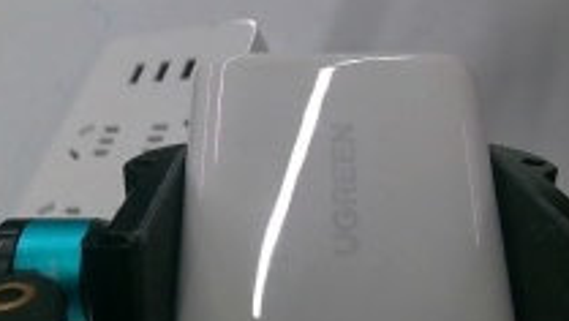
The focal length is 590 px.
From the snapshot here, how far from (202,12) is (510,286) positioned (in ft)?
0.979

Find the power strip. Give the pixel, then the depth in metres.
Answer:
(140, 115), 0.258 metres

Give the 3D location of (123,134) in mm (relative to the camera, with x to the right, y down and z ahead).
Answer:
(-69, -11, 254)

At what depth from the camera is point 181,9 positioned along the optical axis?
35.9cm

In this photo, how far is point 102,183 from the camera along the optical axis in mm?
239

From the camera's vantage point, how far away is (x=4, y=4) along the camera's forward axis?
1.470 feet

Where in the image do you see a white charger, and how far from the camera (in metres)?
(344, 227), 0.079 metres

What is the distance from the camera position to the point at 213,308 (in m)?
0.074

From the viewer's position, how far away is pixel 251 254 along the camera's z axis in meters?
0.077

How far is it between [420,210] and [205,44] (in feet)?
0.692

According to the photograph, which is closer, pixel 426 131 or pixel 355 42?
pixel 426 131

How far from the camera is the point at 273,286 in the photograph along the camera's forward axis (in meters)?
0.075

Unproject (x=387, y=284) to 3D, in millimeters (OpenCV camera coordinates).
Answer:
(13, 16, 76)

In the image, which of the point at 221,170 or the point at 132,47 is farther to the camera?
the point at 132,47

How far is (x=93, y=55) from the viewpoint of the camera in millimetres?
359

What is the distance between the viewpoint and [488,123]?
23.3cm

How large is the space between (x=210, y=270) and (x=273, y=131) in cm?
2.2

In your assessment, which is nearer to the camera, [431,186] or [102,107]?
[431,186]
